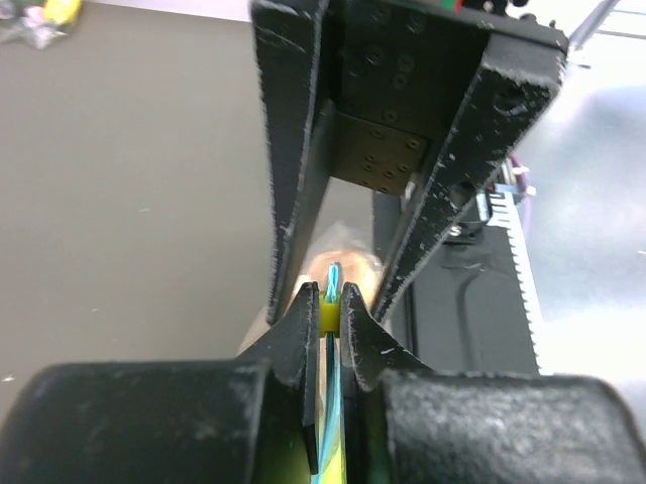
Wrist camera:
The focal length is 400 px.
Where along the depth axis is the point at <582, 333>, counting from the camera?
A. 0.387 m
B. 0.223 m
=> A. 0.387 m
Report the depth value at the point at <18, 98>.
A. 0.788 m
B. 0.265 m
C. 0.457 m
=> C. 0.457 m
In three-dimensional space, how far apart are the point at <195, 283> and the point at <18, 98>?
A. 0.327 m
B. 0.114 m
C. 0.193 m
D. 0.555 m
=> A. 0.327 m
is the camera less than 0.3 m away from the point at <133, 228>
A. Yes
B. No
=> B. No
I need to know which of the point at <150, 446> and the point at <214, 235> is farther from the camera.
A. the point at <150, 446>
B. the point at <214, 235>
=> B. the point at <214, 235>
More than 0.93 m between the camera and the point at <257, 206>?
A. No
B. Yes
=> A. No
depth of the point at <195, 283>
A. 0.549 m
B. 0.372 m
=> B. 0.372 m
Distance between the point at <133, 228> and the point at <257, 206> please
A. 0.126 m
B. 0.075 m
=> A. 0.126 m
